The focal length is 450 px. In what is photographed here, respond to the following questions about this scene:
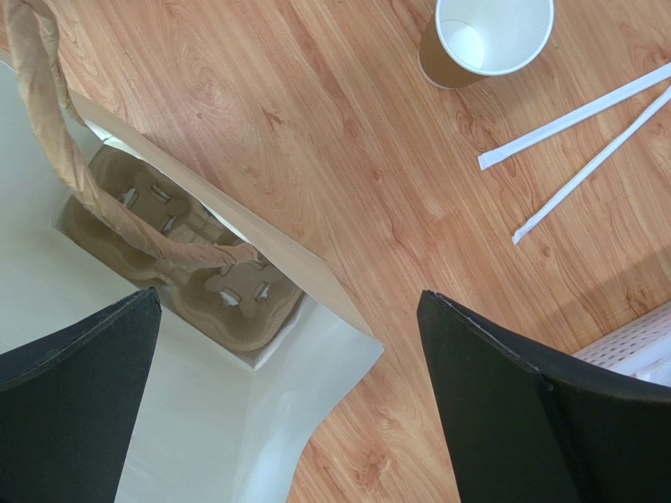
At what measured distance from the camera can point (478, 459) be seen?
0.355ft

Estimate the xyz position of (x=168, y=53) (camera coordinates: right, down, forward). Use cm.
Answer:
(-15.6, -18.5, 40.5)

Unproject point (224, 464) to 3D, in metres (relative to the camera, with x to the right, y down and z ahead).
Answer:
(-0.061, 0.116, 0.241)

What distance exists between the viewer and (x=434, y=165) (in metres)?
0.443

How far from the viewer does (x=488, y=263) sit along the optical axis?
457mm

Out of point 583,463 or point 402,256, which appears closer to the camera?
point 583,463

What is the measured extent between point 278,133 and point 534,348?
0.361 metres

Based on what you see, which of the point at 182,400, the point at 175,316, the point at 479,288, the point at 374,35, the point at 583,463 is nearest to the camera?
the point at 583,463

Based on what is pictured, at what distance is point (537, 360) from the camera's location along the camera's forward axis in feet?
0.302

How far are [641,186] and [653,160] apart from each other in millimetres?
27

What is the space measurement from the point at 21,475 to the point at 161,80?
0.405 meters

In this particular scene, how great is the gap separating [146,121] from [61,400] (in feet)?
1.243

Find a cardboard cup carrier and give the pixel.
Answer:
(193, 262)

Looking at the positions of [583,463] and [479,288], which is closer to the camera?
[583,463]

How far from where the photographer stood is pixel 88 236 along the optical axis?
37.4 cm

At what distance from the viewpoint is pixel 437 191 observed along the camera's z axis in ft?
1.460

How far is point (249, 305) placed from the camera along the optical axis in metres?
0.425

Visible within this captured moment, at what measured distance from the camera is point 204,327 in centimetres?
41.1
